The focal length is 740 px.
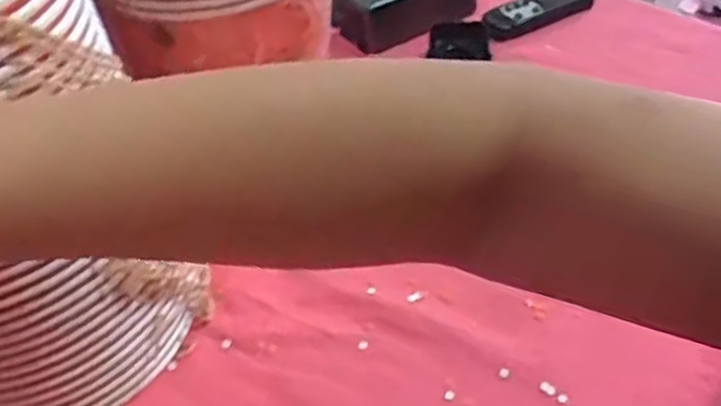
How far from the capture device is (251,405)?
0.42 meters

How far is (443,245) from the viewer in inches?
10.79

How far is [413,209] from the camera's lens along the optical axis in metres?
0.26

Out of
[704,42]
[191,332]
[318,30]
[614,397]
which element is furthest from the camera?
[704,42]

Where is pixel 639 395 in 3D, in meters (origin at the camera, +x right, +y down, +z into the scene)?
(0.153, 0.105, 0.396)

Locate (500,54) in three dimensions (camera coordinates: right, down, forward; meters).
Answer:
(0.129, -0.137, 0.669)

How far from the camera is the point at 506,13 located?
0.68 metres

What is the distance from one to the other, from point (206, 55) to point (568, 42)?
1.160 feet

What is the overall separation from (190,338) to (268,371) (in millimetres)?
55

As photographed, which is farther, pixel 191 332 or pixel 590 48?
pixel 590 48

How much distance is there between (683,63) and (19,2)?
569mm

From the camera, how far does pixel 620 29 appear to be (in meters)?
0.68

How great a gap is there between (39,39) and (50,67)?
0.046 ft

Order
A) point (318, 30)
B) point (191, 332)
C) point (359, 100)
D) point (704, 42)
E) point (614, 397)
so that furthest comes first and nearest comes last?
point (704, 42)
point (318, 30)
point (191, 332)
point (614, 397)
point (359, 100)

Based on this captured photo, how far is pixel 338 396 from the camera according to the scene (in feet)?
1.38

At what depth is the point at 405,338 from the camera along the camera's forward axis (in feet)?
1.44

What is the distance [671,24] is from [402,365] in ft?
1.46

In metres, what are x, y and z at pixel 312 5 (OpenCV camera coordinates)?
(-0.032, -0.133, 0.499)

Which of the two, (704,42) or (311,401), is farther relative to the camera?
(704,42)

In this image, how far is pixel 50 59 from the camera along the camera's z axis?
0.998ft

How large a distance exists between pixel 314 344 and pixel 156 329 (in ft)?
0.30

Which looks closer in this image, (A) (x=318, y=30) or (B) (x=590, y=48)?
(A) (x=318, y=30)

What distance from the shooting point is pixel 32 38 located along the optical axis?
291 mm
